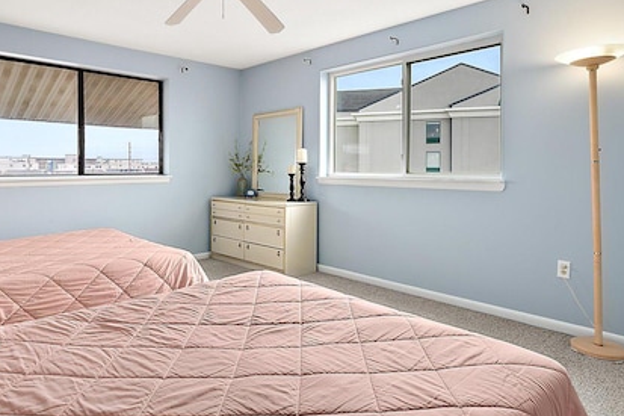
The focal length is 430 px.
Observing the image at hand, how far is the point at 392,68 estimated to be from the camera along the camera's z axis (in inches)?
168

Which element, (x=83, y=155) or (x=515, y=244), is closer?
(x=515, y=244)

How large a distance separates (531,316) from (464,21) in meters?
2.31

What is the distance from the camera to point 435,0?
11.3ft

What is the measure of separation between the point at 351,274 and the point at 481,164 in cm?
161

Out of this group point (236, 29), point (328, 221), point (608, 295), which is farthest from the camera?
point (328, 221)

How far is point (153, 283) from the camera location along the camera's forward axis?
2.50 m

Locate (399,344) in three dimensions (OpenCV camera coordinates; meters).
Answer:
(0.26, 0.43, 1.45)

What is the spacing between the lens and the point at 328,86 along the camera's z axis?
4.72m

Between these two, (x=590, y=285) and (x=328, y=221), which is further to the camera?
(x=328, y=221)

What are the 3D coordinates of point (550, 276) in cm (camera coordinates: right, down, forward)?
(165, 47, 336)

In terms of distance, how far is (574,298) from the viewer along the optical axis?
3.26 m

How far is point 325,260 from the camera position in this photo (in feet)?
15.6

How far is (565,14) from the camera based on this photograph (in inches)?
125

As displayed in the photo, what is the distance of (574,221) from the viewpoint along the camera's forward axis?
3253mm

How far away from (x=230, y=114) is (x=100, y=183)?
190cm

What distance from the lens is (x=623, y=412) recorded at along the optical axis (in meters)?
2.32

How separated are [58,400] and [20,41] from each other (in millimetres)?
3853

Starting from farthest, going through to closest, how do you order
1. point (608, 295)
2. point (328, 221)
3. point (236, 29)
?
point (328, 221) → point (236, 29) → point (608, 295)

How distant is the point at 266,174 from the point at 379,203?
1683 millimetres

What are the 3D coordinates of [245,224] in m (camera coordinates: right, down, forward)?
(-0.77, 0.18, 4.83)

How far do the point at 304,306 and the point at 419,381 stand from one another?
2.09 ft

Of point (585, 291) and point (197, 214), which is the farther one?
point (197, 214)
